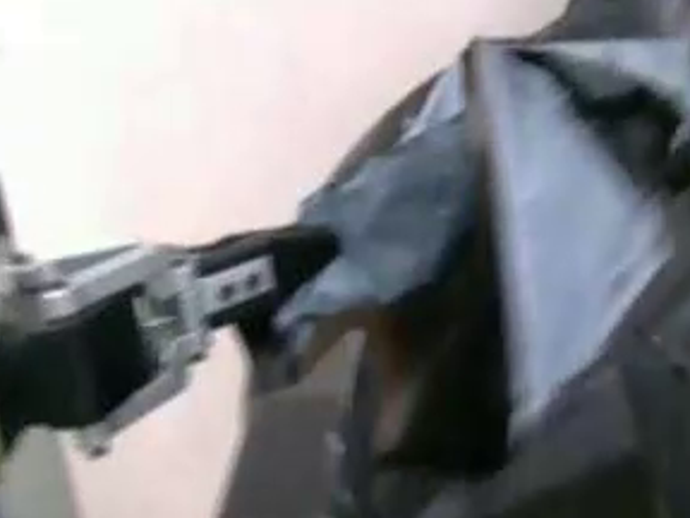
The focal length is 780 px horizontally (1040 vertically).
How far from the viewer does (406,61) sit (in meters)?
0.53

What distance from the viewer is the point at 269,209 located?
60.7 centimetres

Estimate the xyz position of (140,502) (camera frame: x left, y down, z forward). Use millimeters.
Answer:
(193, 173, 741)

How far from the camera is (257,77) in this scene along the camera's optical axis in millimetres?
592

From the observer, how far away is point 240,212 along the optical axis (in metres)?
0.62

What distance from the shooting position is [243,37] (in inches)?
23.36

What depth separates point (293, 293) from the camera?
12.47 inches

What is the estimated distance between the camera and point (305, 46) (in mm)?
567

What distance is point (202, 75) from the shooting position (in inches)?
24.31

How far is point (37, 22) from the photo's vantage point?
699mm
